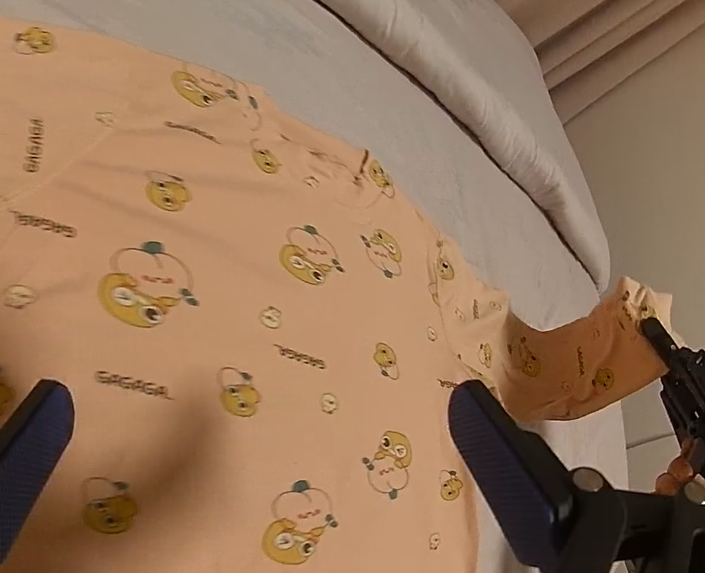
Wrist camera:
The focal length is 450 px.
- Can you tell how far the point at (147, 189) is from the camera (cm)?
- approx. 19.7 cm
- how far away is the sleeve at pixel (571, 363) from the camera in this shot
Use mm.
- approx. 387 mm
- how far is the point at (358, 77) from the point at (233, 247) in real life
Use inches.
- approx. 12.3 in
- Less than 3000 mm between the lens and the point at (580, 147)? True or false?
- true
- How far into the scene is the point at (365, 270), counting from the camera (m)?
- approx. 0.300 m
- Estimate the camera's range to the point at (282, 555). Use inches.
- approx. 6.9 in
